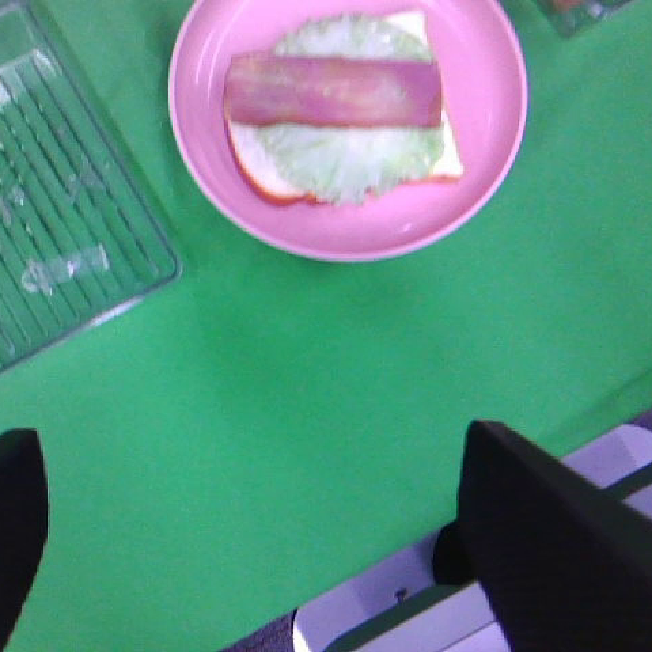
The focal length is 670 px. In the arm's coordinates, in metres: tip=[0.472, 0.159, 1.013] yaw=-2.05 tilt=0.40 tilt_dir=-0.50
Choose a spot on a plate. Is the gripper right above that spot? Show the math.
Plate: at (473, 37)
Going straight down, the gripper lands at: (237, 364)
Error right in the image: about 0.140 m
Error up in the image: about 0.202 m
Image right, in the arm's axes = (cos(yaw), sin(yaw)) = (cos(-2.05), sin(-2.05)) = (-0.461, -0.887)
Image up, in the arm's axes = (-sin(yaw), cos(yaw)) = (0.887, -0.461)
Move = error right * image right + error up * image up = 0.140 * (-0.461, -0.887) + 0.202 * (0.887, -0.461) = (0.115, -0.217) m
Goal = tip + move = (0.472, 0.159) + (0.115, -0.217) = (0.587, -0.058) m
Length of the move = sqrt(0.115^2 + (-0.217)^2) = 0.246 m
Lined up (within 0.02 m)? 0.246 >= 0.02, so no
